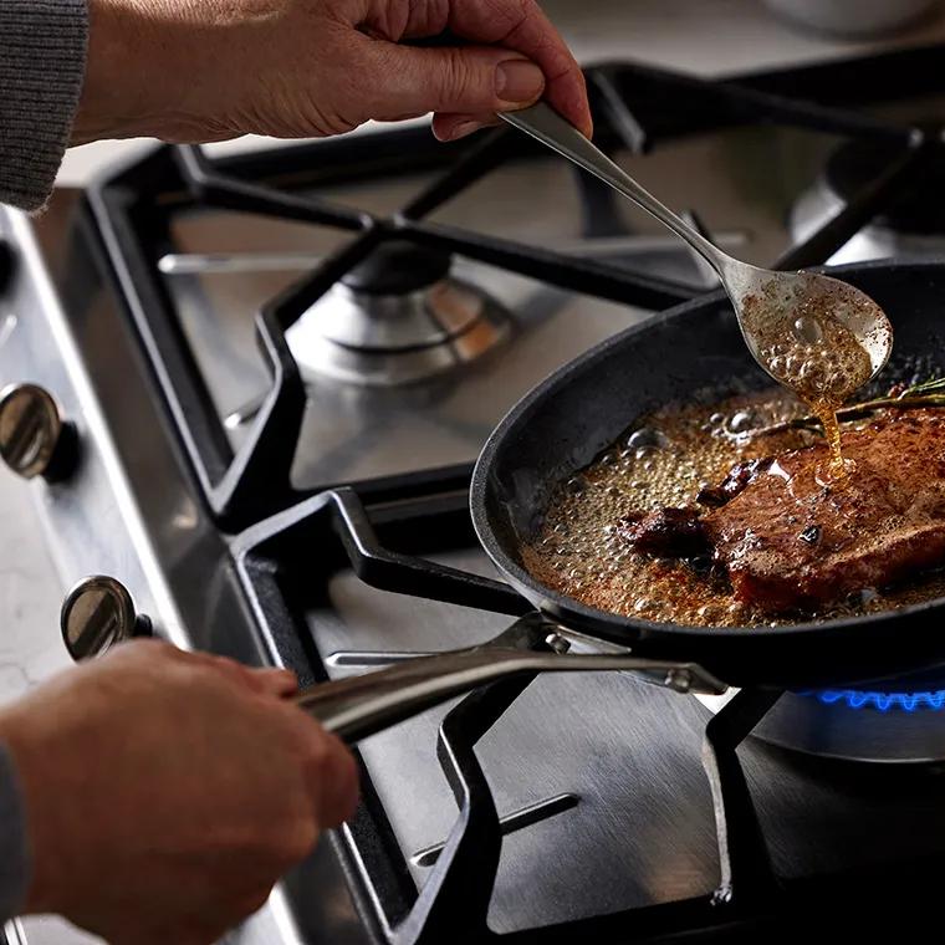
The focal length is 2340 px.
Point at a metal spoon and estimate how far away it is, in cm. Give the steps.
Pixel: (764, 302)
Edge pixels: (504, 113), (873, 373)
Span in the image = sqrt((873 - 504)^2 + (373 - 113)^2) = 451 px
True span: about 16.2 cm
Distance = focal length * true span / span in the image = 2340 * 16.2 / 451 = 84.1 cm
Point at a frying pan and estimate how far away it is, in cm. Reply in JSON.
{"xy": [924, 345], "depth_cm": 86.6}
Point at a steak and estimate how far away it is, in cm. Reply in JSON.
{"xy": [884, 501], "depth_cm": 77.2}
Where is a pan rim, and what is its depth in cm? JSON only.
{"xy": [867, 621], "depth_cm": 68.7}
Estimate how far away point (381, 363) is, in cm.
97.4
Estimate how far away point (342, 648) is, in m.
0.843
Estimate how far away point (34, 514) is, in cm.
90.3
